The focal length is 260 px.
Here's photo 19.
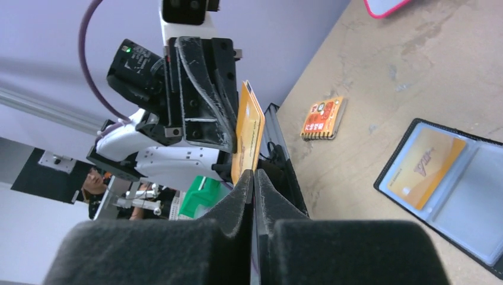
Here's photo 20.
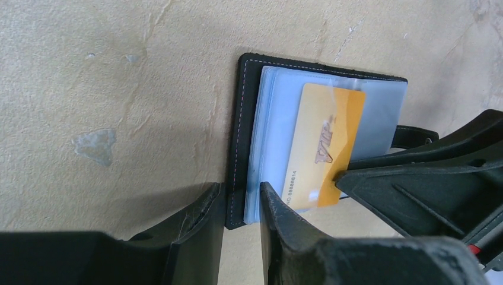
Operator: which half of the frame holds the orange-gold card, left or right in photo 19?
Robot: Right.
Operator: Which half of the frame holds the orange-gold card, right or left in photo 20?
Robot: Right.
